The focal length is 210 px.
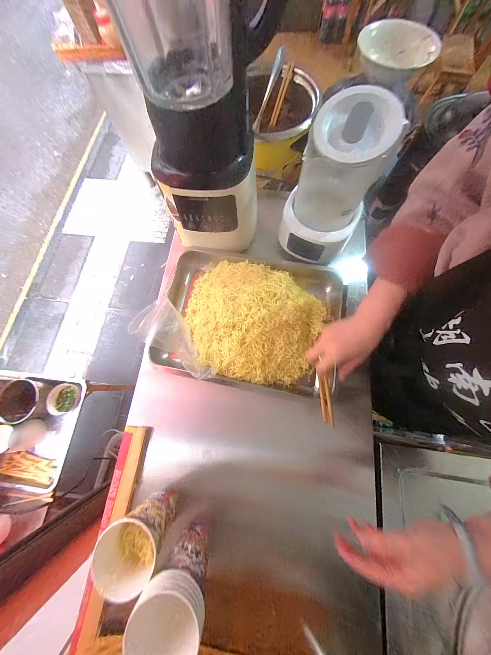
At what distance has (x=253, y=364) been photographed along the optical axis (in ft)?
1.332

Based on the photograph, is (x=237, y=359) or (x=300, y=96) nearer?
(x=237, y=359)

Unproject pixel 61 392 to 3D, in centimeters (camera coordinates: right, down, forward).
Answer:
(-70.1, 24.9, 78.7)

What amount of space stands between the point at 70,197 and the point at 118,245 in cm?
66.7

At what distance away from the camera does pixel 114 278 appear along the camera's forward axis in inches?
61.71

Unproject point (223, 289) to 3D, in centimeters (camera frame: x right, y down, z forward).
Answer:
(-4.7, -8.2, 43.9)

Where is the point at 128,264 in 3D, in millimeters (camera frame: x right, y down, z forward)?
(-861, -463, 1523)

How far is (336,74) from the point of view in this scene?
1.608m

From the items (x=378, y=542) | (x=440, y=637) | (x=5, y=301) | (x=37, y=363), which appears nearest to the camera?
(x=378, y=542)

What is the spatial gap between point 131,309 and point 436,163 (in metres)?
1.714

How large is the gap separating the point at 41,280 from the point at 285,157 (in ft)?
6.119

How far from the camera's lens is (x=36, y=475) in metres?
0.733

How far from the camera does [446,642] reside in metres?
0.326

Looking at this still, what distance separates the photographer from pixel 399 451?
41.6cm

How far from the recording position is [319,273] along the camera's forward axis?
464 mm

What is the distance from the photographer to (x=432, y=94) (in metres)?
1.283

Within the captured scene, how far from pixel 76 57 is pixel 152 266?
1.036 metres

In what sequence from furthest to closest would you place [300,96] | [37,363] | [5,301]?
1. [5,301]
2. [37,363]
3. [300,96]

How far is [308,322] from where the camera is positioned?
44.5 centimetres

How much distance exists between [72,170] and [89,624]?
2.867 meters

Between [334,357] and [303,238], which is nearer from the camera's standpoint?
[334,357]

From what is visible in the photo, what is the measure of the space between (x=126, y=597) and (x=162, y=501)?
0.104 m

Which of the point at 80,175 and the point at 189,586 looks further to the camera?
the point at 80,175
